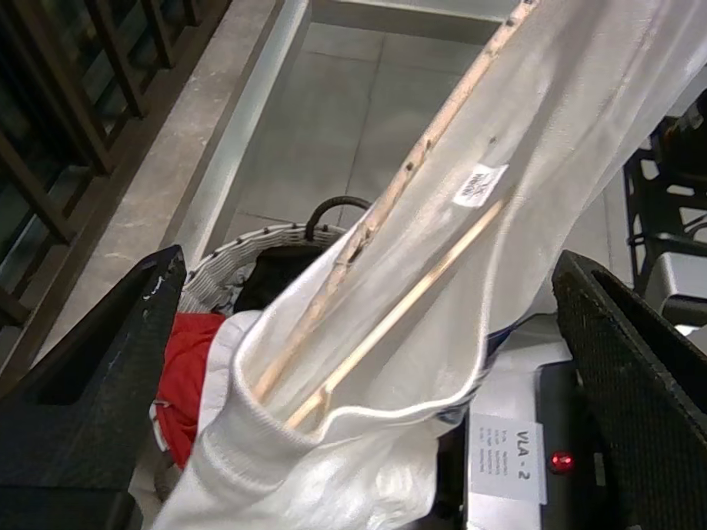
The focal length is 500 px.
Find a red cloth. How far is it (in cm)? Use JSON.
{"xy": [197, 325], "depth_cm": 61.9}
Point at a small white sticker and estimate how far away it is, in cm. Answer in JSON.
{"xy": [505, 439], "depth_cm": 63.2}
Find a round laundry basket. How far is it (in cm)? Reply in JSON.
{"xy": [207, 287], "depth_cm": 69.6}
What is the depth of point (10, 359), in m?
0.628
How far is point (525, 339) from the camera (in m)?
0.727
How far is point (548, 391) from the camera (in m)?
0.678
